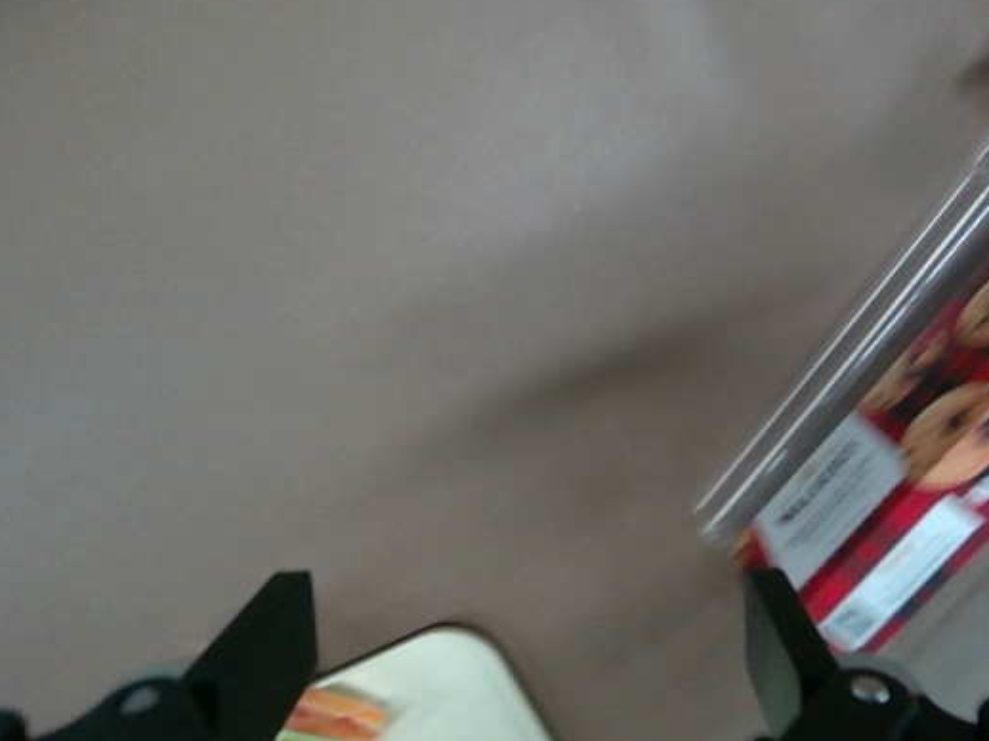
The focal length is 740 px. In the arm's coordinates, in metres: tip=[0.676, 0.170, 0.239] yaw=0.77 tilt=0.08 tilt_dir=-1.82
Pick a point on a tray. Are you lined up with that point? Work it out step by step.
Tray: at (451, 713)
Spot straight below the gripper: (596, 347)
Offset right in the image ≈ -0.089 m
Offset up in the image ≈ -0.222 m
Image right, in the arm's axes = (cos(yaw), sin(yaw)) = (cos(0.77), sin(0.77)) = (0.718, 0.696)
Image up, in the arm's axes = (-sin(yaw), cos(yaw)) = (-0.696, 0.718)
Move = offset right × image right + offset up × image up = -0.089 × (0.718, 0.696) + (-0.222) × (-0.696, 0.718) = (0.091, -0.221) m
Goal = tip + move = (0.676, 0.170) + (0.091, -0.221) = (0.767, -0.051) m
Length of the move = √(0.091² + (-0.221)²) = 0.239 m
Lined up (within 0.02 m)? 0.239 ≥ 0.02, so no
